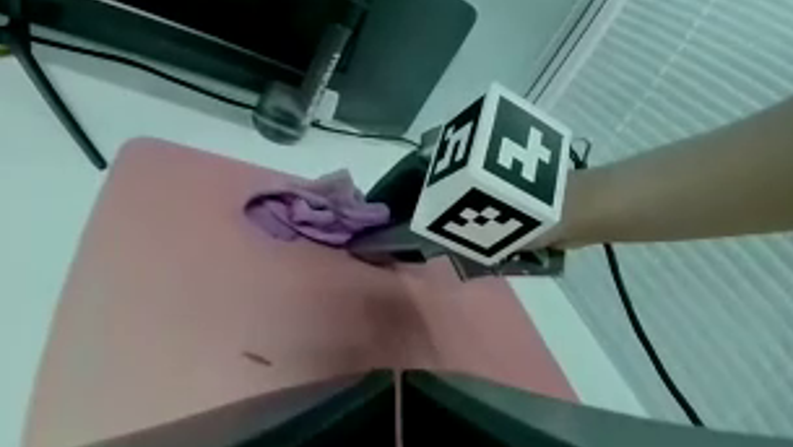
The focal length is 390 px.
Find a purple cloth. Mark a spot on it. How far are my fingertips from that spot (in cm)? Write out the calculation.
Where the fingertips would meet: pixel (427, 357), depth ≈ 11.0 cm
Purple cloth: pixel (328, 209), depth ≈ 33.3 cm
Ahead = object depth - fingertip depth = 33.3 - 11.0 = 22.3 cm
Right of the fingertips ≈ -7.0 cm
Down from the fingertips ≈ -2.6 cm
Distance = sqrt(ahead^2 + right^2 + down^2) = sqrt(22.3^2 + (-7.0)^2 + (-2.6)^2) = 23.5 cm
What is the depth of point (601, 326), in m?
0.527
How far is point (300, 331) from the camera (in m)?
0.271
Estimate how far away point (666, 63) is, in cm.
54.0
